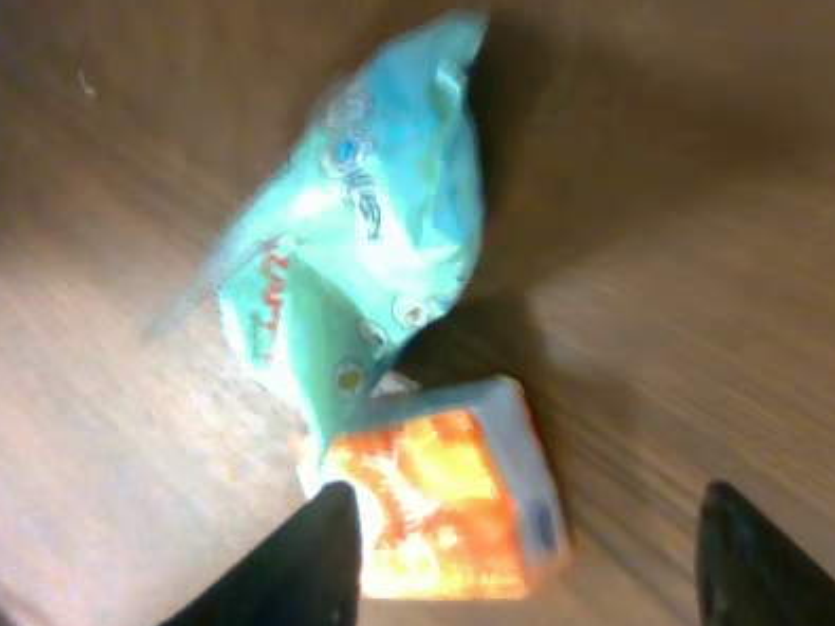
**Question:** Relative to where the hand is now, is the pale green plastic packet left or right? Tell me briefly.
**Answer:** Confirmed: left.

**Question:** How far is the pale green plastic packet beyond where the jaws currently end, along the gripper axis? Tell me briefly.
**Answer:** 0.090 meters more.

